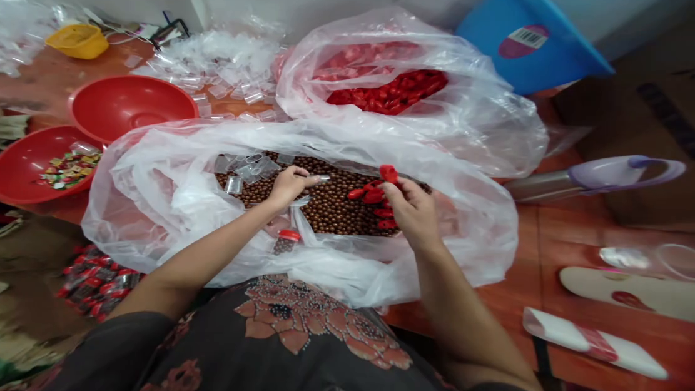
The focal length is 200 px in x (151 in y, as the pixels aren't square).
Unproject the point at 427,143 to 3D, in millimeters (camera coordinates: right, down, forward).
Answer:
(144, -133, 435)

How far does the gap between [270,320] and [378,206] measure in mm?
300

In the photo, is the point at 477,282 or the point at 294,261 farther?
the point at 477,282

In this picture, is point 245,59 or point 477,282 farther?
point 245,59

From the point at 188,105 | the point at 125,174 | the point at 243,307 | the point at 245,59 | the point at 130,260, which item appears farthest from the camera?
the point at 245,59

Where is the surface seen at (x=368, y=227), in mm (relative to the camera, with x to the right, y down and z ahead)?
(34, 82, 419)

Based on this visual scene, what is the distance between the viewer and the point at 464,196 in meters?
0.38

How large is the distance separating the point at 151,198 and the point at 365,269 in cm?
42.1

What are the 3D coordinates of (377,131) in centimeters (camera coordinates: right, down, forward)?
(5.0, -15.2, 37.9)

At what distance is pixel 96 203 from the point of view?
0.745ft

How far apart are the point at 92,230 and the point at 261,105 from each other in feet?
1.75

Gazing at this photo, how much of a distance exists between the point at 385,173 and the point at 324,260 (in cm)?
21.3

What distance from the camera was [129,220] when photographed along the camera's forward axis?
0.26m

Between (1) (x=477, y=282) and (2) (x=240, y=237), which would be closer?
(2) (x=240, y=237)

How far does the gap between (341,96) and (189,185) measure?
1.461ft

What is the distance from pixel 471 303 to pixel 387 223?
0.535ft

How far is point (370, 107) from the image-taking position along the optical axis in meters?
0.52

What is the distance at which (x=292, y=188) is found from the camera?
326 mm

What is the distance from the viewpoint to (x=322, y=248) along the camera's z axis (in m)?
0.37

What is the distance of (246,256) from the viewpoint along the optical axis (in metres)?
0.33

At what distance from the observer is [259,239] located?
34.5 cm

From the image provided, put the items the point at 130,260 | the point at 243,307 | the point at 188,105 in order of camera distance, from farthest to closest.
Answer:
the point at 188,105 → the point at 130,260 → the point at 243,307

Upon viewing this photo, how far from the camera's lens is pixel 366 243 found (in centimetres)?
38.2
